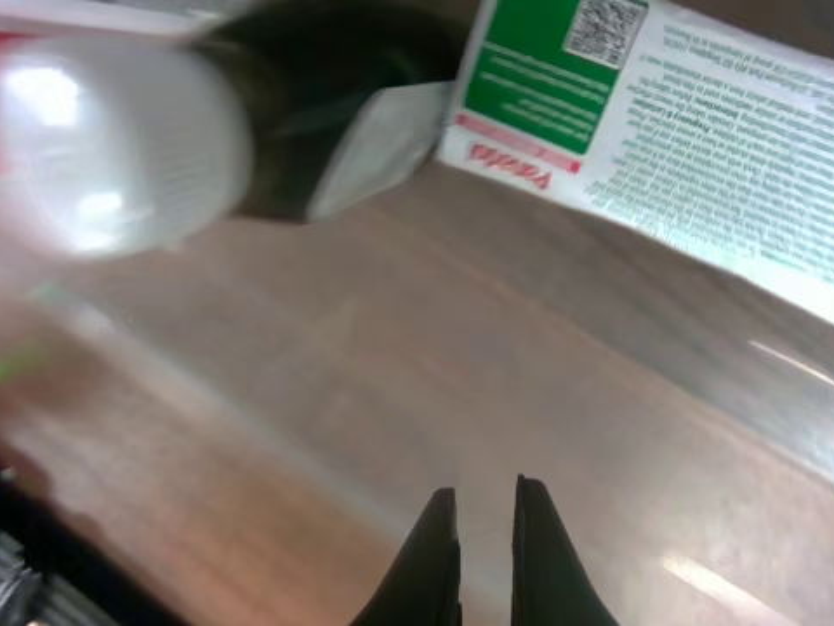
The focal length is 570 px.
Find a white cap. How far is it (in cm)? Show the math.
Location: (105, 120)
Endpoints: (100, 36), (116, 255)
Size in the image = √((116 − 100)² + (255 − 36)²) = 220 px
True size ≈ 3.4 cm
Depth = focal length × true size ÷ size in the image = 570 × 3.4 ÷ 220 = 8.8 cm
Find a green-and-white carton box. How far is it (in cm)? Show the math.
Location: (822, 176)
Endpoints: (703, 260), (774, 42)
Size in the image = √((774 − 703)² + (260 − 42)²) = 229 px
True size ≈ 4.9 cm
Depth = focal length × true size ÷ size in the image = 570 × 4.9 ÷ 229 = 12.2 cm
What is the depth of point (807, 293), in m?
0.13
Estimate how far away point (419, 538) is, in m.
0.07
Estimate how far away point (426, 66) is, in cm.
14.4
